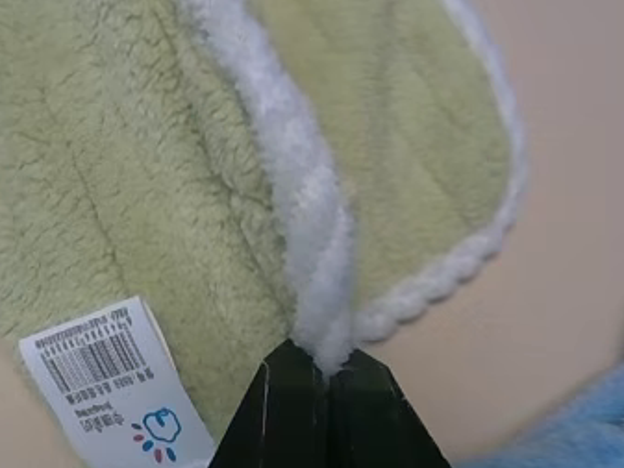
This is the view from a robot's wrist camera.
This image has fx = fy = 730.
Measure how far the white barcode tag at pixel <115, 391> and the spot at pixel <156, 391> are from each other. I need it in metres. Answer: 0.009
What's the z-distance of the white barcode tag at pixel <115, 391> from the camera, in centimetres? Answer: 13.3
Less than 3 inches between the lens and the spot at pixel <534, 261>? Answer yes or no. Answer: No
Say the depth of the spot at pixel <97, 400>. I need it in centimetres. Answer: 13.4
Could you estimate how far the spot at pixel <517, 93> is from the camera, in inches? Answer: 7.7
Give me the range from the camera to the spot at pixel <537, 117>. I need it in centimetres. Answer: 19.6
